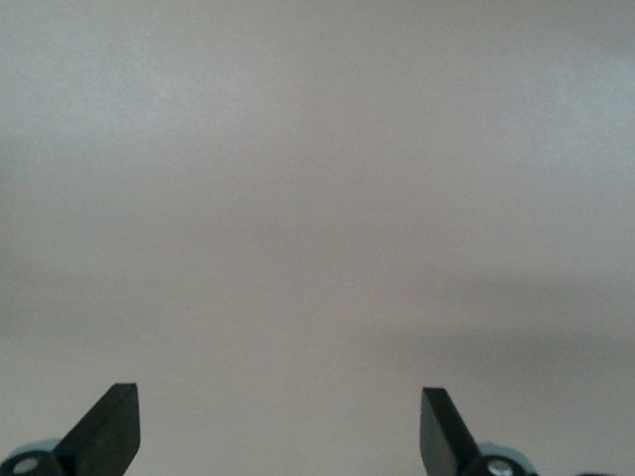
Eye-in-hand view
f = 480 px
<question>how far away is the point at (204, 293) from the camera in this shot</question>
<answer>23.5 in.</answer>
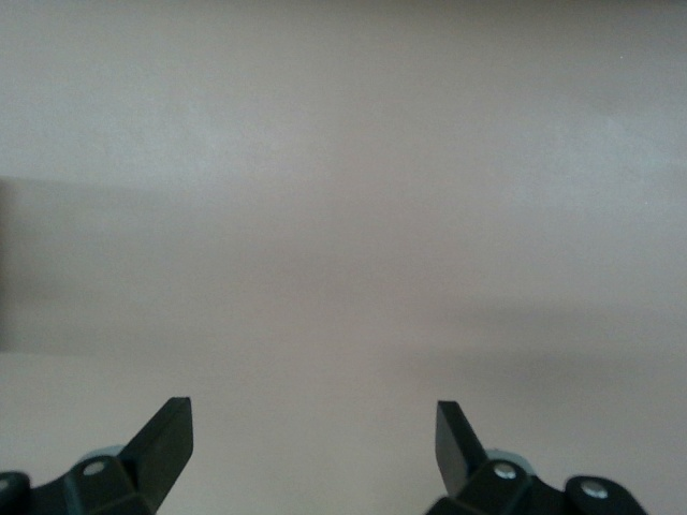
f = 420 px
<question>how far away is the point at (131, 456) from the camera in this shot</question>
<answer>4.4 in.</answer>
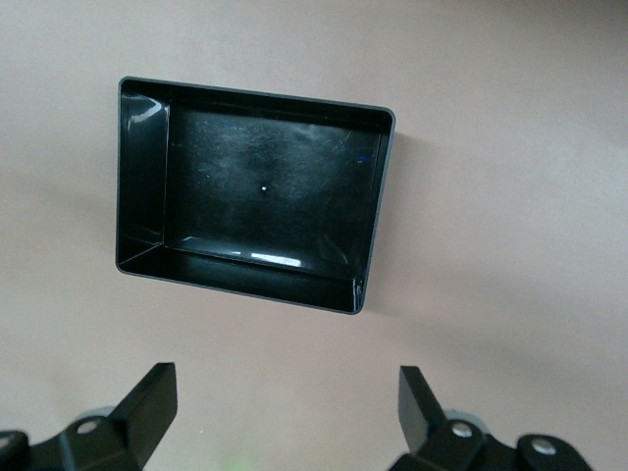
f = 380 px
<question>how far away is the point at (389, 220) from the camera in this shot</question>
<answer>21.1 in.</answer>
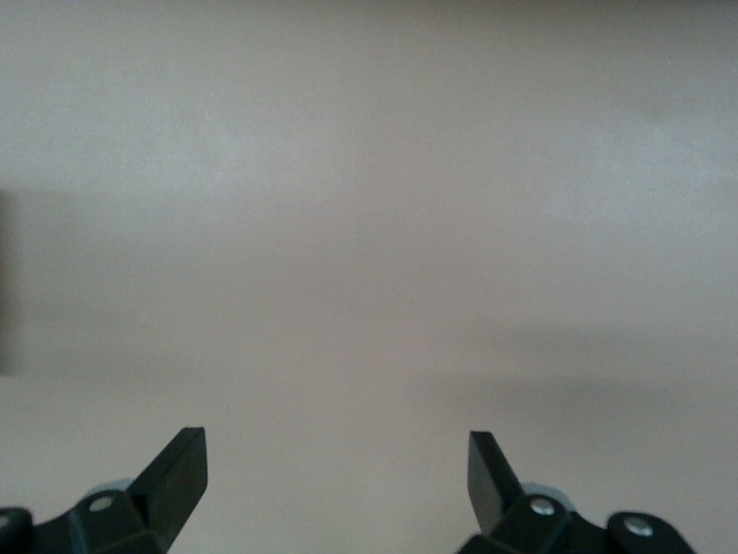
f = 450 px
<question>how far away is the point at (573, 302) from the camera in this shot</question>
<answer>22.7 in.</answer>
